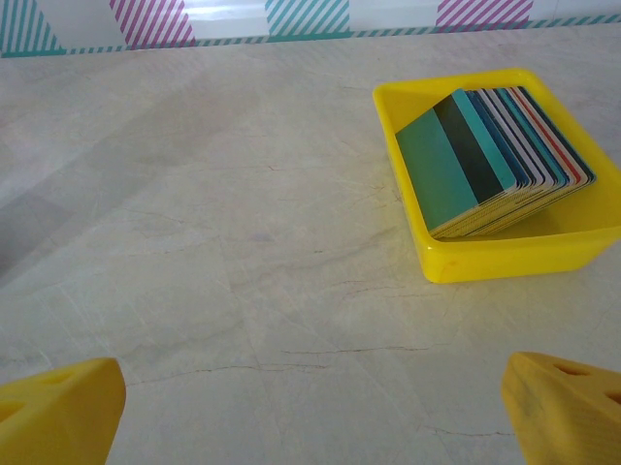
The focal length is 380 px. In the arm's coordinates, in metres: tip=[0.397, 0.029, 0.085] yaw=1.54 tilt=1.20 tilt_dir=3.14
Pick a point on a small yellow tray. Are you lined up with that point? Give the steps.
Small yellow tray: pixel (486, 260)
Spot straight below the gripper: (323, 450)
Gap right in the picture ≈ 0.076 m
Gap up in the picture ≈ 0.069 m
Picture right, in the arm's axes = (cos(yaw), sin(yaw)) = (cos(1.54), sin(1.54)) = (0.031, 1.000)
Picture up, in the arm's axes = (-sin(yaw), cos(yaw)) = (-1.000, 0.031)
Move = gap right * picture right + gap up * picture up = 0.076 * (0.031, 1.000) + 0.069 * (-1.000, 0.031) = (-0.067, 0.078) m
Goal = tip + move = (0.397, 0.029) + (-0.067, 0.078) = (0.330, 0.107) m
Length of the move = sqrt((-0.067)^2 + 0.078^2) = 0.103 m
Lined up (within 0.02 m)? 0.103 >= 0.02, so no
